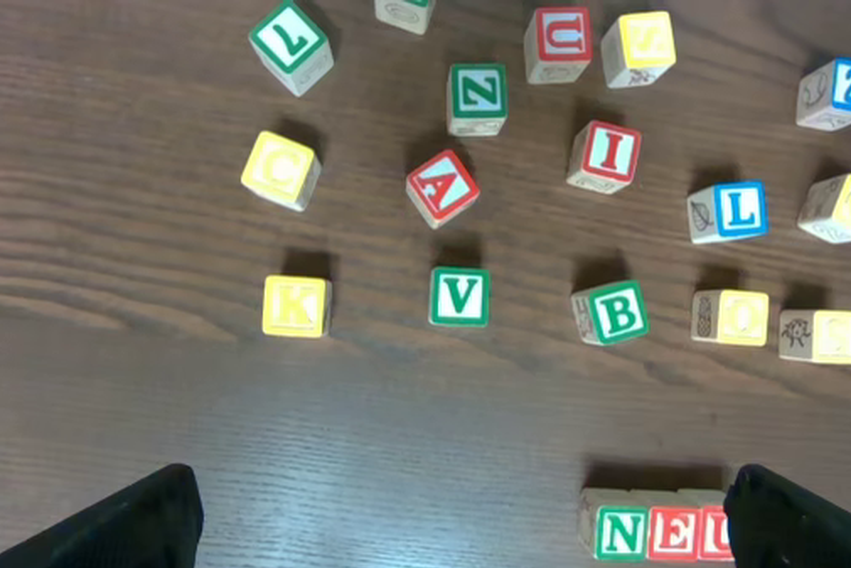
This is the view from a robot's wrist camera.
Operator: Looking down the gripper's axis, how far ahead of the tips is the wooden block at [843, 85] (cm)?
Robot: 27.0 cm forward.
Operator: How far do I shift left or right to line up with the wooden block at [843, 85] (cm)?
Robot: Around 22.5 cm to the right.
Operator: my fingertips and the green-faced cube at [476, 81], less than 10 cm apart? Answer yes or no.
Robot: No
